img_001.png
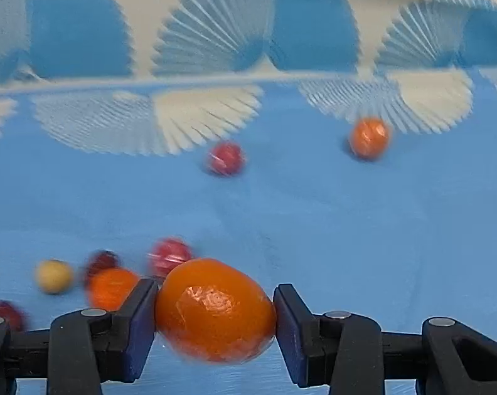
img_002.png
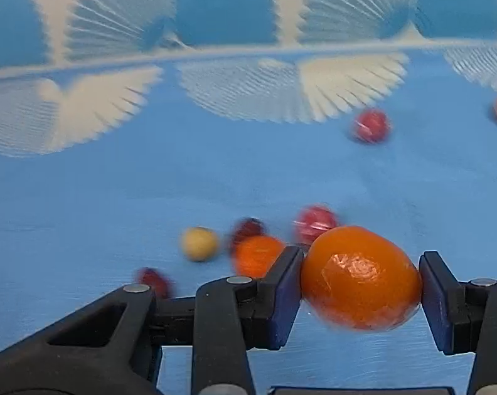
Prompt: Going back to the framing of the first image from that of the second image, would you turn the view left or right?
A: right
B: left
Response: A

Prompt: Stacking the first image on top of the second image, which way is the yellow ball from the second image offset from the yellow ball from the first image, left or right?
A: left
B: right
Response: B

